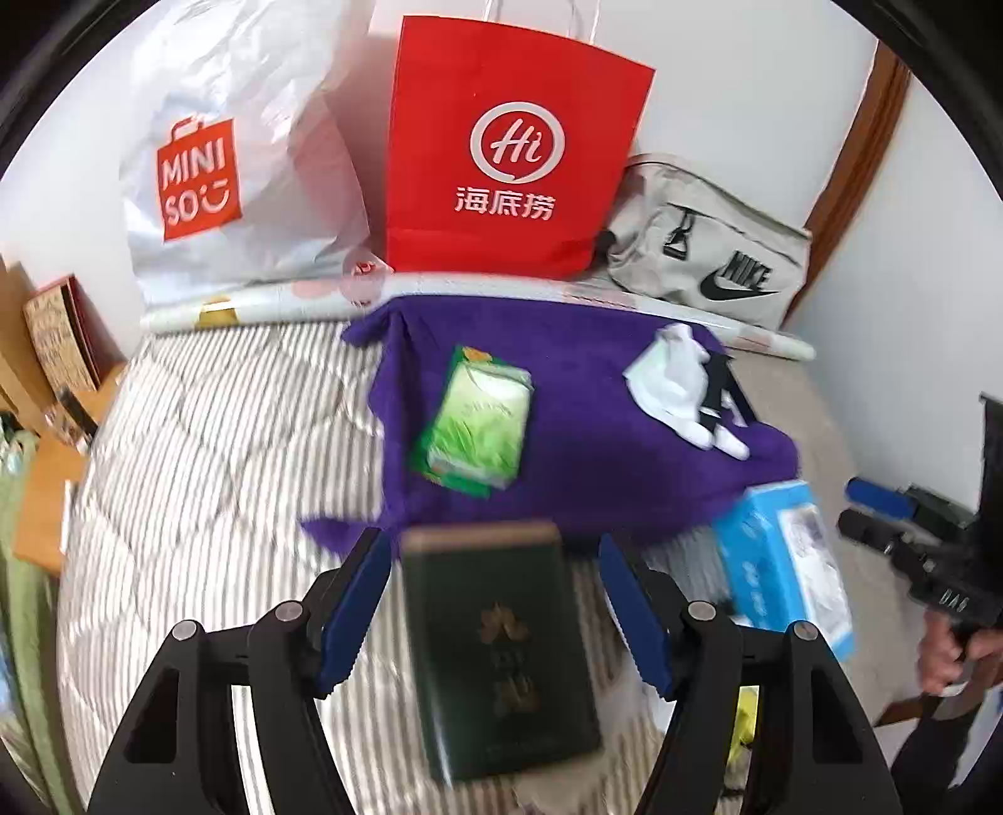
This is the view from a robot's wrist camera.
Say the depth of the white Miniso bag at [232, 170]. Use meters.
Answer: It's about 0.185 m away.
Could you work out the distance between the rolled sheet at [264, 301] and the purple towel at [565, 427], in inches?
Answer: Straight line: 10.9 in.
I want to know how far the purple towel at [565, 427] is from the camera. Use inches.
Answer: It's 11.5 in away.
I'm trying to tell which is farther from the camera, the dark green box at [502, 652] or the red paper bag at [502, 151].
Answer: Farther: the red paper bag
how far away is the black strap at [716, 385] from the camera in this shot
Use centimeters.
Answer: 31.5 cm.
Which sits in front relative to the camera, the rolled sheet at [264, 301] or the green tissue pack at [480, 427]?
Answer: The green tissue pack is nearer.
